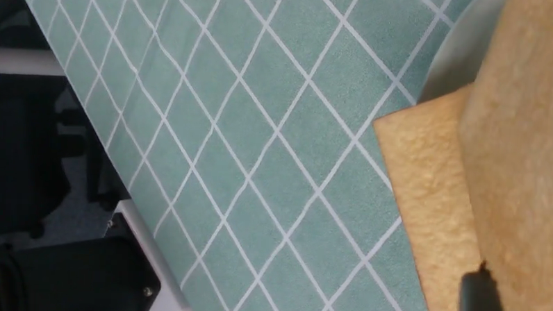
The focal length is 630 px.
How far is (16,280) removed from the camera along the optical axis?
445mm

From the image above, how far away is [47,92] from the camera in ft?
5.383

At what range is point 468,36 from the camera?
27.7 cm

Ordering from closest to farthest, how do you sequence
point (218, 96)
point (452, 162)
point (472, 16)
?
point (452, 162)
point (472, 16)
point (218, 96)

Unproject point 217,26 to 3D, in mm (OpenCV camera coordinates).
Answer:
(-40, -88, 442)

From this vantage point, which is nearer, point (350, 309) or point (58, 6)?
point (350, 309)

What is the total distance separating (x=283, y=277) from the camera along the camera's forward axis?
0.390 metres

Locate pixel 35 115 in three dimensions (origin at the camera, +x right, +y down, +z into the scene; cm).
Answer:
(-57.3, -9.5, 160.1)

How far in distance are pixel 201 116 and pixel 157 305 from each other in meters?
0.156

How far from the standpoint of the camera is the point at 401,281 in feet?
1.045

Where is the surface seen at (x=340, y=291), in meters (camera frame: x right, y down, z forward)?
(0.036, 0.077, 0.352)

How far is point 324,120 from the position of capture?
36.1cm

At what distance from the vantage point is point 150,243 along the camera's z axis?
50.8 centimetres

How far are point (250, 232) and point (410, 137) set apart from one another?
0.210 meters

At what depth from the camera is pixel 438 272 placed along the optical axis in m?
0.224

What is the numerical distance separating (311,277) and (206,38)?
0.188 meters

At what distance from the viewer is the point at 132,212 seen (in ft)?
1.731

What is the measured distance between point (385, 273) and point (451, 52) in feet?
0.395

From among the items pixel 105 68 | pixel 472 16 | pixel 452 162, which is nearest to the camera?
pixel 452 162

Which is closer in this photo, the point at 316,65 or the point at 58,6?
the point at 316,65

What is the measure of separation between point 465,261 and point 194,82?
292 mm

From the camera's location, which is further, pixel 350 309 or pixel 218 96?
pixel 218 96

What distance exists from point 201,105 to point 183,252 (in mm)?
110
